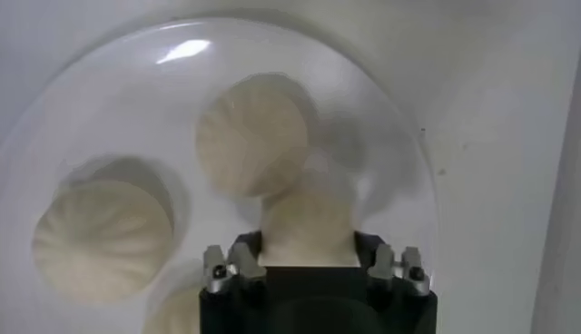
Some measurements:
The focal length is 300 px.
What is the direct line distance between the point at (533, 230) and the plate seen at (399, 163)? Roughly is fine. 16 centimeters
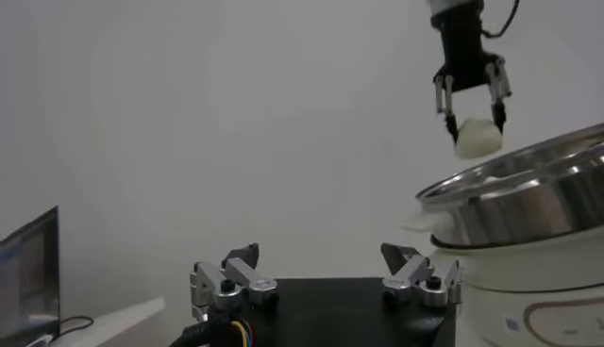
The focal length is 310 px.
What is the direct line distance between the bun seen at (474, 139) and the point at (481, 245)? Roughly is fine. 16 centimeters
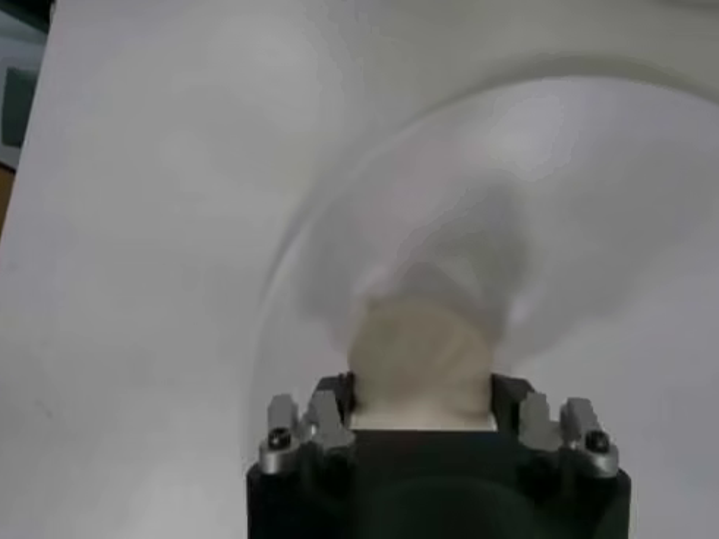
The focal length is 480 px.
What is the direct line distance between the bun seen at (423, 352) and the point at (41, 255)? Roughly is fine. 21 centimeters
